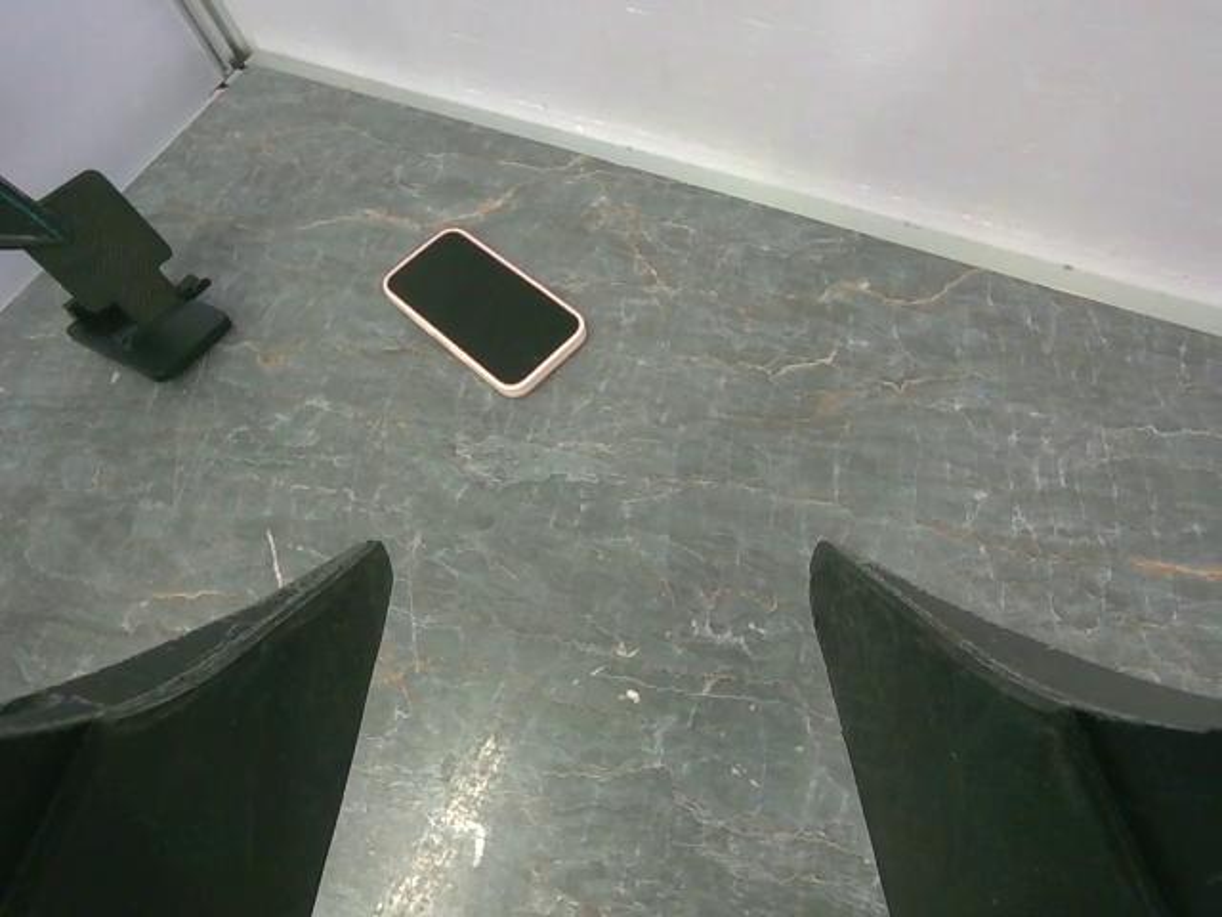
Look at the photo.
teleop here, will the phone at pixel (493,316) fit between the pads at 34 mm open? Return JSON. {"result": false}
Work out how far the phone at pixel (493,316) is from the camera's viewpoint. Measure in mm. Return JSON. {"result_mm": 513}
